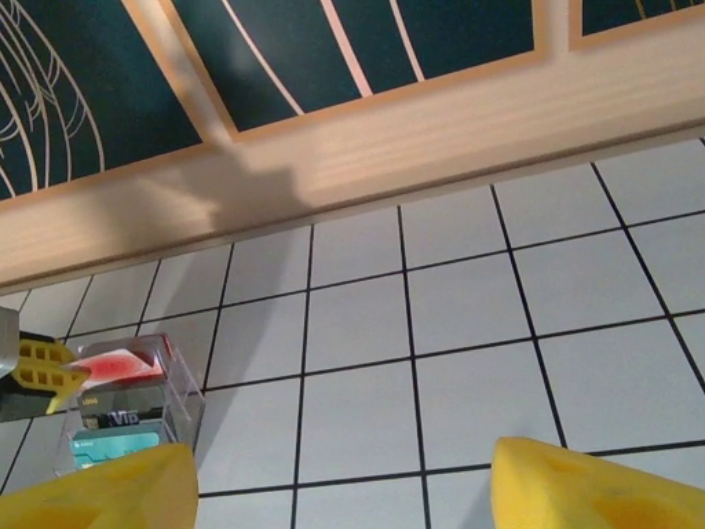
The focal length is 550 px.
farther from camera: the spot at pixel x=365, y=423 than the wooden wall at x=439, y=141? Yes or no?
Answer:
No
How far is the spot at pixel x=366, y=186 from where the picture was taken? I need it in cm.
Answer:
Roughly 63.2cm.
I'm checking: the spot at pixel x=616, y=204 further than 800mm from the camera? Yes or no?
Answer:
No
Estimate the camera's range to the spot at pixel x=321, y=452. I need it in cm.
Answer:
43.0cm from the camera.
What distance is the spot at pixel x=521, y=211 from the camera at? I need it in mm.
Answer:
Roughly 541mm.
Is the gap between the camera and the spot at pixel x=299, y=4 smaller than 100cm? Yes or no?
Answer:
Yes
